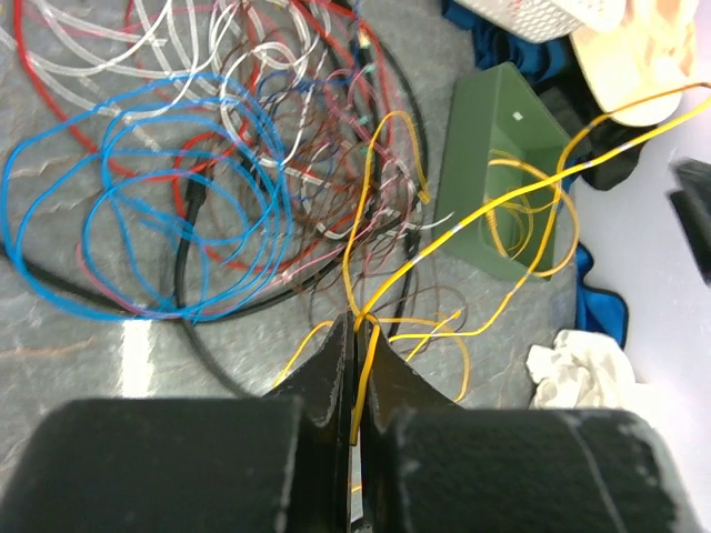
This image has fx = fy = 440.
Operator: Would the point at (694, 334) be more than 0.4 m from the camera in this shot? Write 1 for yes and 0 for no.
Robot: 1
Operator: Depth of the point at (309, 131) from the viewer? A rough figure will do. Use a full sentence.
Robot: The estimated depth of the point at (309, 131) from the camera is 0.34 m.
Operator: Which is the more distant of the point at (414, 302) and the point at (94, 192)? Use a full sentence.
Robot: As for the point at (414, 302) and the point at (94, 192), the farther away is the point at (414, 302).
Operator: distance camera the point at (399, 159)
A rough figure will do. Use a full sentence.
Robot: From where the picture was taken, the point at (399, 159) is about 0.43 m away.
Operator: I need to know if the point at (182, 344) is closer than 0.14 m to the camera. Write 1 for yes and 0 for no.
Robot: 0
